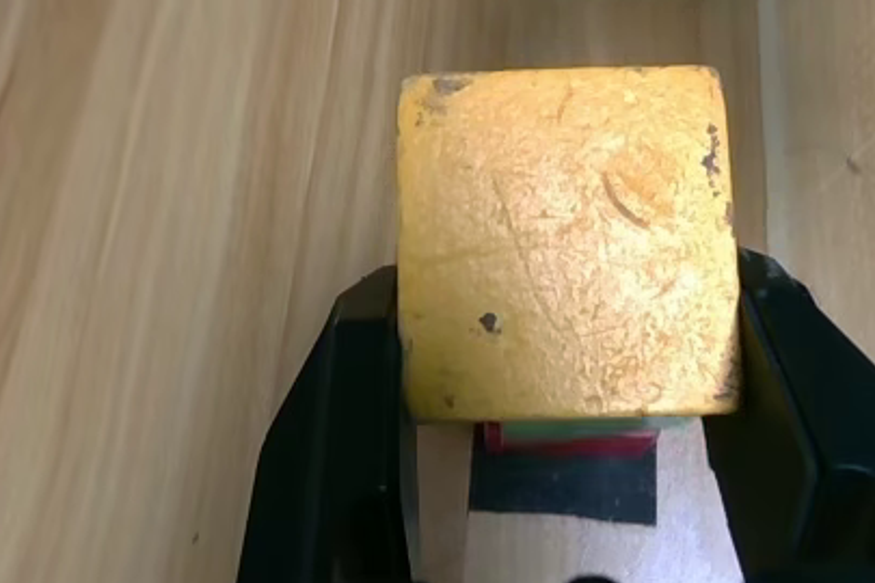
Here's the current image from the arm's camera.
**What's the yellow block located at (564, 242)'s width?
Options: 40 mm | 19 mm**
40 mm

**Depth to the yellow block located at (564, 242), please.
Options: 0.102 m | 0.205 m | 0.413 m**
0.102 m

